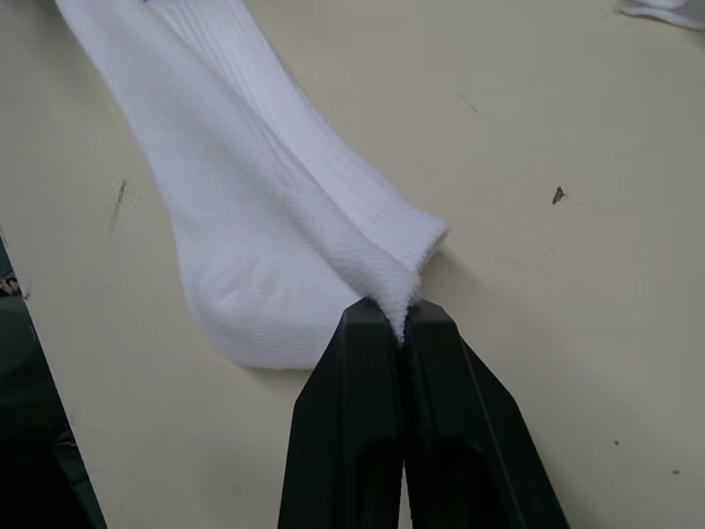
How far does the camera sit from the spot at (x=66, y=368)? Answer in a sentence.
Along the camera's viewing axis, the spot at (x=66, y=368) is 131 mm out.
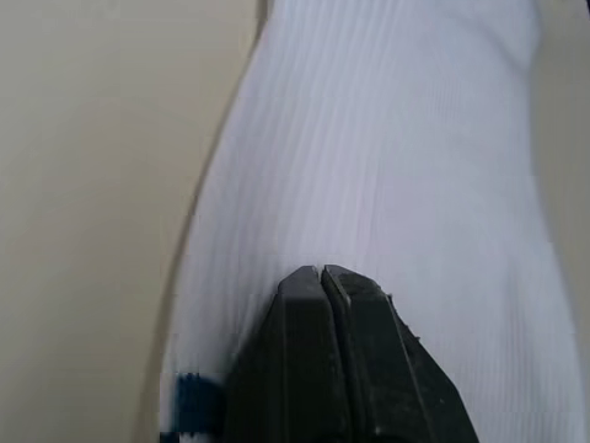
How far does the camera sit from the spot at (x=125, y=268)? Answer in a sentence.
Along the camera's viewing axis, the spot at (x=125, y=268) is 96 mm out.
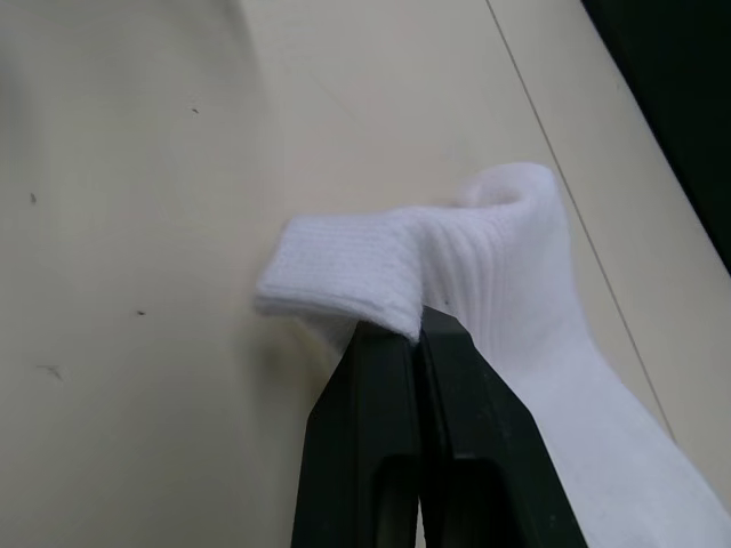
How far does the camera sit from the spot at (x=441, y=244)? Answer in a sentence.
Along the camera's viewing axis, the spot at (x=441, y=244) is 95 mm out.
